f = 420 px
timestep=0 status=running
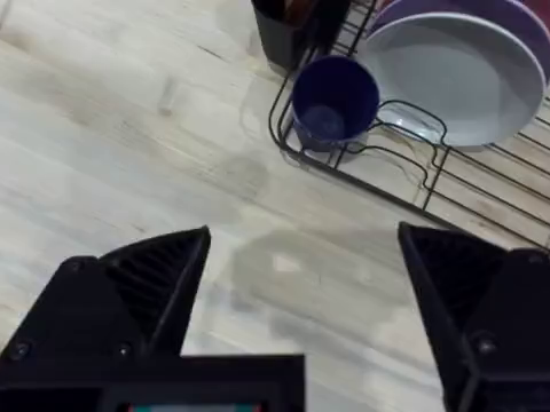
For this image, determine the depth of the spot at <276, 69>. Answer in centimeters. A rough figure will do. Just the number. 48
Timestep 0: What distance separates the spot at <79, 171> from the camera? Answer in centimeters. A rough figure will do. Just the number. 46
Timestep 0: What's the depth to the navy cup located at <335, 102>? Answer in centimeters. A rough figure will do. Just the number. 44
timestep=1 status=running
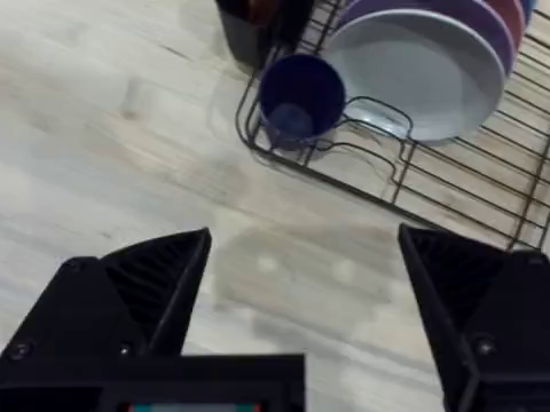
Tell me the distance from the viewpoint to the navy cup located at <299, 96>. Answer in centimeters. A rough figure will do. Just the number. 43
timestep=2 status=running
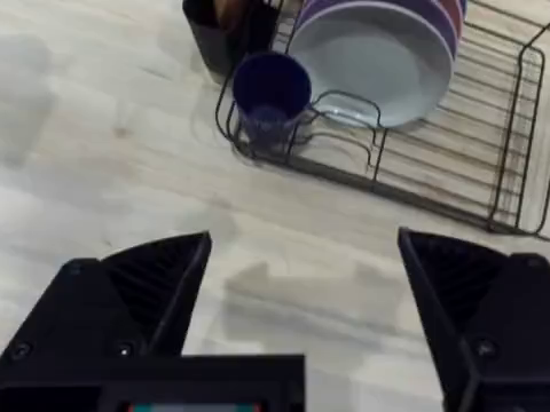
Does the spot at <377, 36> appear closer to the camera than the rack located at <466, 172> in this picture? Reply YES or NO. YES
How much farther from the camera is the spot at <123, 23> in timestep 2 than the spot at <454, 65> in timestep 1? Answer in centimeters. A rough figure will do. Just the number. 14
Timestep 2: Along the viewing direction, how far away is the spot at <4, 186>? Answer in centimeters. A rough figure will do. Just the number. 48
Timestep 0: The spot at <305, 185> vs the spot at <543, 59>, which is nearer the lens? spot at <543, 59>
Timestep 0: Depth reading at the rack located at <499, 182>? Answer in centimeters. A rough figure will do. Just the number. 48
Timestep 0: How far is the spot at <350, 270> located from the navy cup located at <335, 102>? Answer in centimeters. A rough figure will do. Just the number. 19
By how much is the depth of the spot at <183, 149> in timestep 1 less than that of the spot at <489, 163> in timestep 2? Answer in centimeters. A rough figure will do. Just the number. 7
